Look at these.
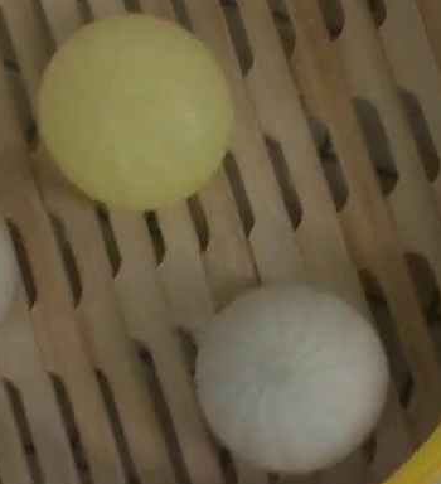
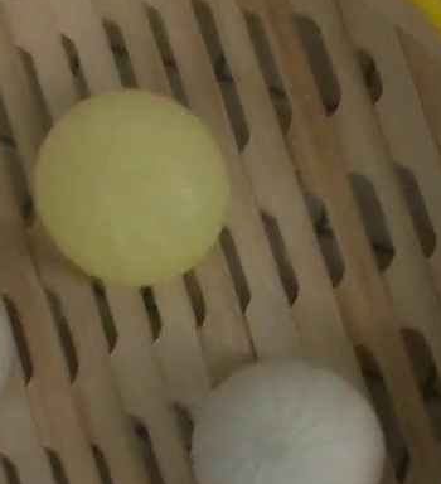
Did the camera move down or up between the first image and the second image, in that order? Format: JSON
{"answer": "up"}
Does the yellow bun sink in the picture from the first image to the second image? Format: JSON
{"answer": "yes"}
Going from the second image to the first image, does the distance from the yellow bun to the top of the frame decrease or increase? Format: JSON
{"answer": "decrease"}
